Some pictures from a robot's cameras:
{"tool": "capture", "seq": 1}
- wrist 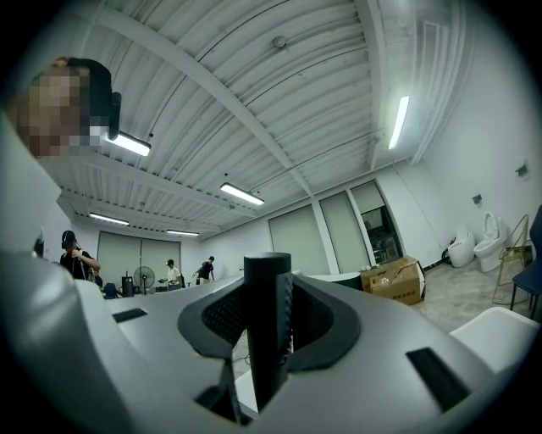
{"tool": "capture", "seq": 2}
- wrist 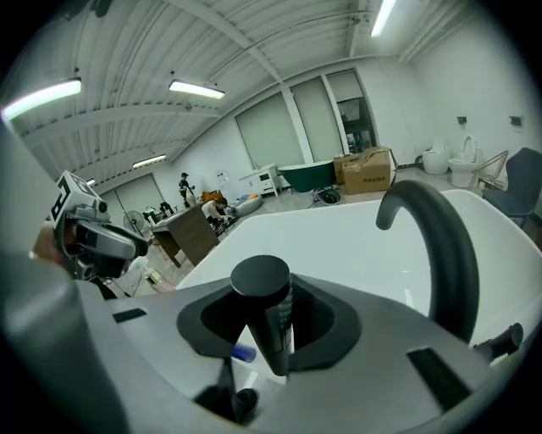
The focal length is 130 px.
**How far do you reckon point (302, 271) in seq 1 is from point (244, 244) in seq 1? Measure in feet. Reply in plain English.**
A straight line from point (302, 271) in seq 1 to point (244, 244) in seq 1 would be 7.4 ft long.

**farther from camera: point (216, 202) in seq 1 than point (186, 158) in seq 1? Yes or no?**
yes

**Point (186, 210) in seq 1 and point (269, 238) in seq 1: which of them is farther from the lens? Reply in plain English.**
Of point (186, 210) in seq 1 and point (269, 238) in seq 1, the one with the larger depth is point (269, 238) in seq 1.

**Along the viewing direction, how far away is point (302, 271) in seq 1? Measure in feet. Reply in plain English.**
The estimated depth of point (302, 271) in seq 1 from the camera is 11.1 ft.

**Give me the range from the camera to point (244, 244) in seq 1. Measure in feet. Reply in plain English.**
The estimated depth of point (244, 244) in seq 1 from the camera is 14.8 ft.

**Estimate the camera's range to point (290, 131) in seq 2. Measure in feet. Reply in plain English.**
As far as I can tell, point (290, 131) in seq 2 is 9.8 ft from the camera.

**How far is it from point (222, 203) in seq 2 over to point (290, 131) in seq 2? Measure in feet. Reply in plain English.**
Point (290, 131) in seq 2 lies at a distance from point (222, 203) in seq 2 of about 8.1 ft.

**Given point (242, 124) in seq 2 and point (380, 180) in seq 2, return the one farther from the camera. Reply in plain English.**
Comparing point (380, 180) in seq 2 and point (242, 124) in seq 2, the more distant object is point (242, 124) in seq 2.

